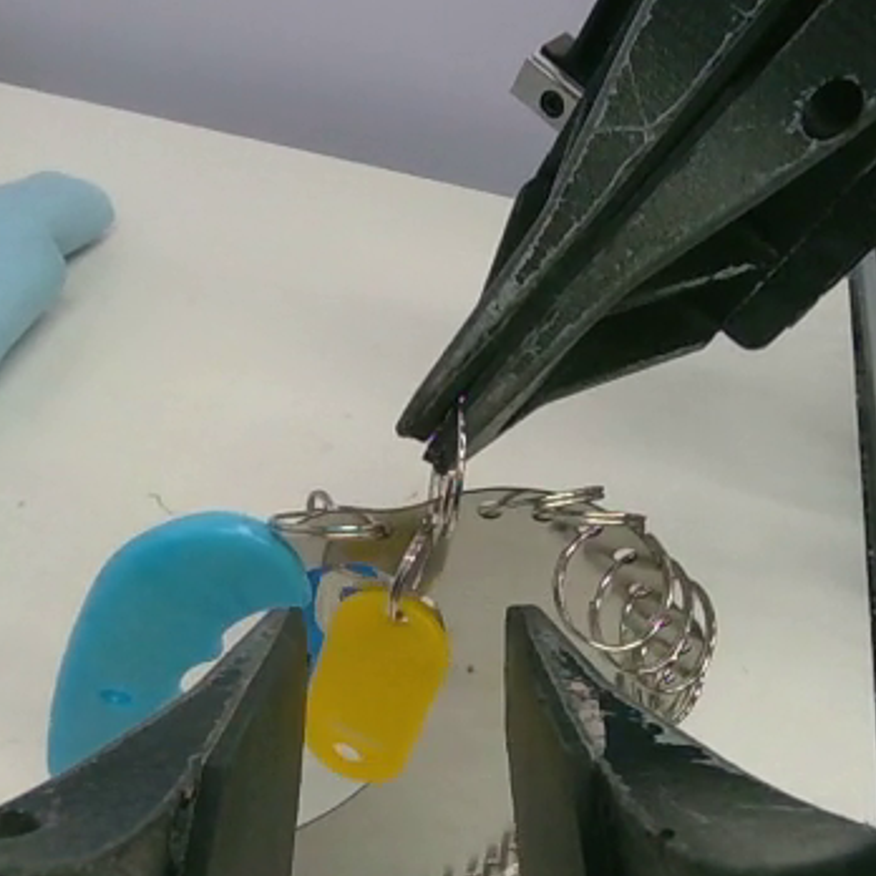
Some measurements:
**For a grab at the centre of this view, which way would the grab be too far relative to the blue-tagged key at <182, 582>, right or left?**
Right

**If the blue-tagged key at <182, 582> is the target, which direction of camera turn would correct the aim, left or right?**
Left

